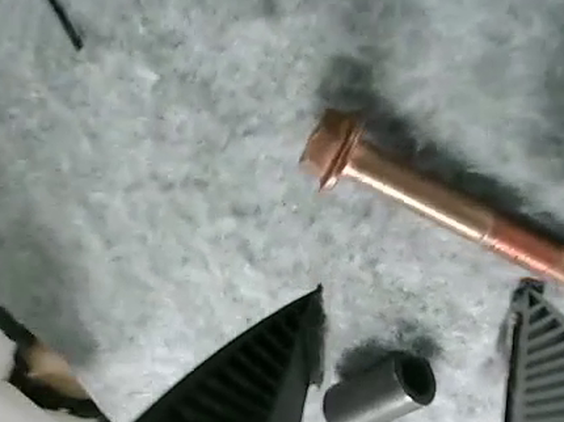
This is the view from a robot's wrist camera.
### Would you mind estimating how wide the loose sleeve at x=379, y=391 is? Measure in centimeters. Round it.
Probably around 2 centimeters.

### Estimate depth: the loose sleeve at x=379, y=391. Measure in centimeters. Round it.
Depth: 17 centimeters.

